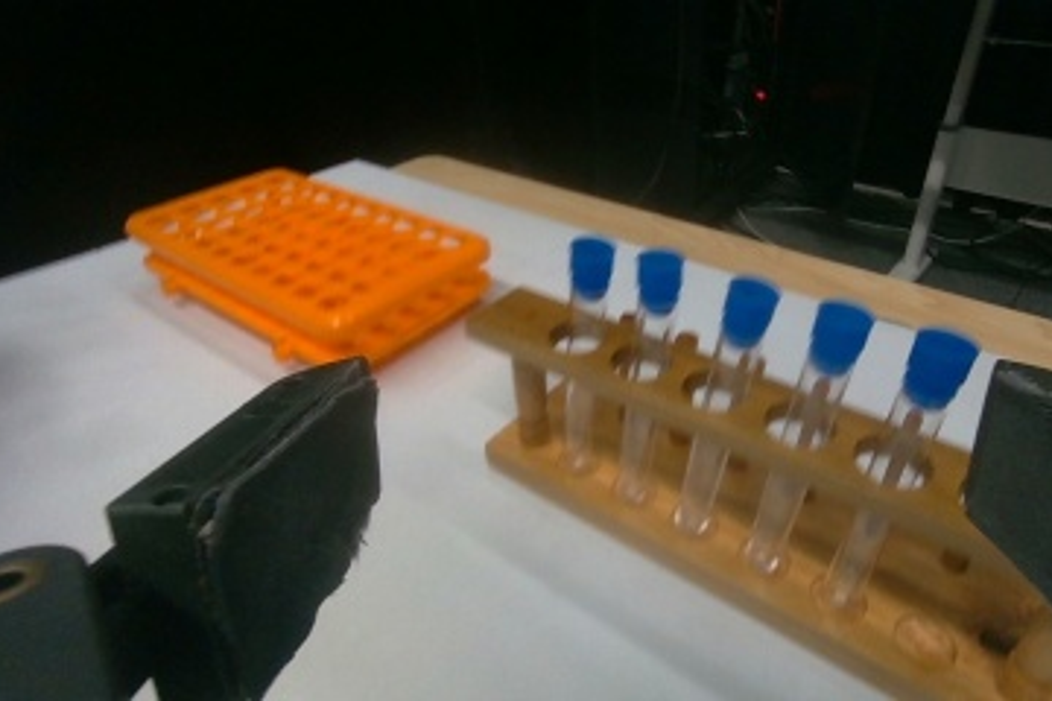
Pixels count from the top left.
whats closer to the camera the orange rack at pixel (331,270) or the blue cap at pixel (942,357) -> the blue cap
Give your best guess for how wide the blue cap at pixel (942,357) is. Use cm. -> approx. 1.5 centimeters
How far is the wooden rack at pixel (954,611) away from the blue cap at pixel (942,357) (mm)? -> approx. 116 millimeters
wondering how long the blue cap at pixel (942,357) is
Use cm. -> approx. 2.2 centimeters
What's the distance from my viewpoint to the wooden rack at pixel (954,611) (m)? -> approx. 0.225 meters
